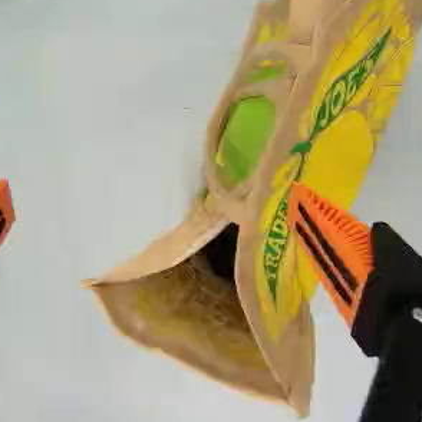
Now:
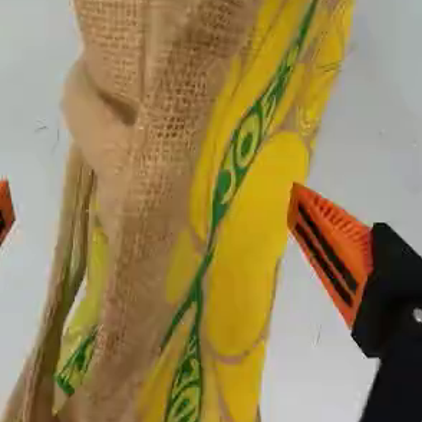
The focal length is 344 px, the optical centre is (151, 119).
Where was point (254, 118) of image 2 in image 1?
[343, 84]
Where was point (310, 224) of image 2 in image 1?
on the gripper
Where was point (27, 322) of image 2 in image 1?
[137, 247]
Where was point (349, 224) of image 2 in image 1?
on the gripper
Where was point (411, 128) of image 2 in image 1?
out of view
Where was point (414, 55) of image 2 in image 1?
out of view
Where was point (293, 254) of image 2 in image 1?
hidden
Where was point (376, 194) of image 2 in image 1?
out of view
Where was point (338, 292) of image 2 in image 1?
on the gripper
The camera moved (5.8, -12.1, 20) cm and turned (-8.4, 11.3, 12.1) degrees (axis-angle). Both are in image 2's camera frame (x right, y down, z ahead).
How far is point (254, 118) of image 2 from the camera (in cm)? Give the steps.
In image 1: (343, 84)
Lens distortion: small
Without the rotation = (343, 84) rotated by (8.4, -11.3, -12.1) degrees = (251, 6)
Disparity in y = 6 - 118 = -112 px
Pixels from centre = 6 - 119 = -113 px
Depth = (focal length × move down - pixels from centre × move ahead) / disparity = (344 × (-12.1) - (-113) × 20) / (-112) = (-4162.4 - (-2260)) / (-112) = -1902.4 / (-112) = 17.0 cm
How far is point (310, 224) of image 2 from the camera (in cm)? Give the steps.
In image 1: it moves with the camera, so can't triangulate
Depth ≈ 15.5 cm
